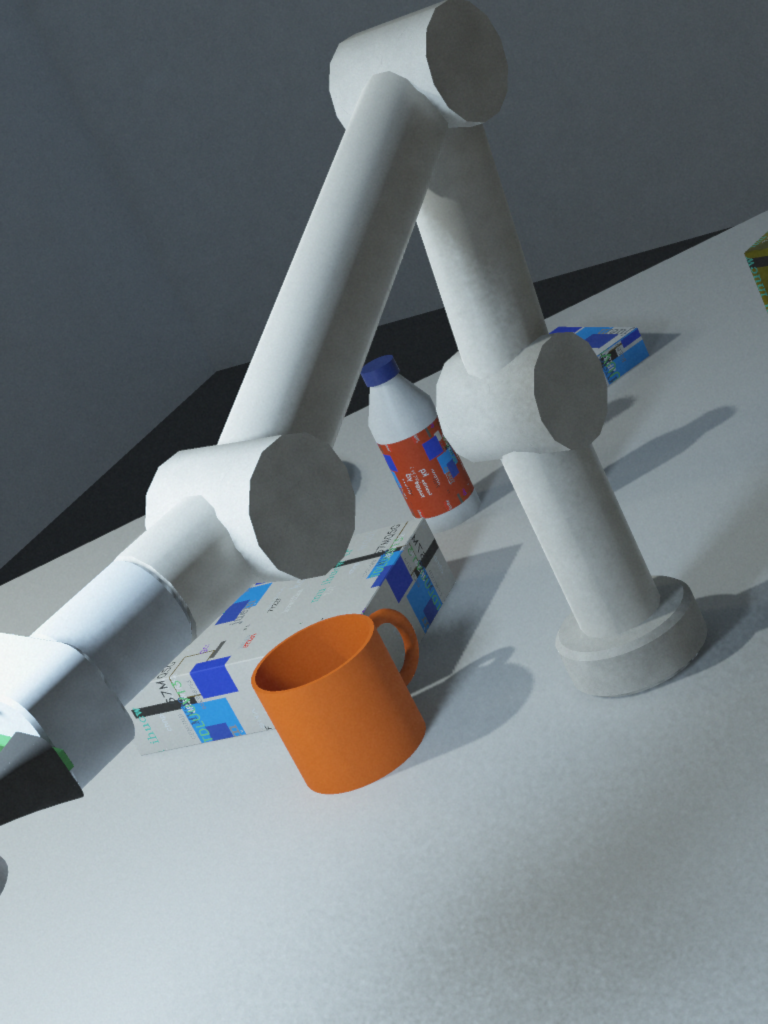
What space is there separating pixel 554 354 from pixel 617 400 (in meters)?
0.53

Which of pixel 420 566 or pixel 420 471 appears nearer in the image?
pixel 420 566

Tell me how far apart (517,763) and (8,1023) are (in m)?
0.35

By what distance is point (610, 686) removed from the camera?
1111mm

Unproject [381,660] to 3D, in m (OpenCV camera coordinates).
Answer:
(-0.002, 0.096, 1.160)

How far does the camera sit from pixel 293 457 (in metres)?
0.85

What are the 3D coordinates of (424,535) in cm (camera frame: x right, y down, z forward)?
(3.1, 1.8, 135.5)

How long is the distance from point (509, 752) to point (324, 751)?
0.401ft

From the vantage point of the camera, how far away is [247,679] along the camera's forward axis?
127.9 centimetres

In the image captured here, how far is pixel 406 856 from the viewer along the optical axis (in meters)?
1.06

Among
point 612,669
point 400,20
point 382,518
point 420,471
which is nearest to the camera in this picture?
point 400,20

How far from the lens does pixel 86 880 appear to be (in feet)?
3.99

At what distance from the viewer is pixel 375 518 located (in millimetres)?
1578

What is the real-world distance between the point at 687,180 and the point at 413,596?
3.40m

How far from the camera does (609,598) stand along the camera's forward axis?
1.10 metres

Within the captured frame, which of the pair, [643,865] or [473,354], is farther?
[473,354]

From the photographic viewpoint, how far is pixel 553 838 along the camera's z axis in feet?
3.32

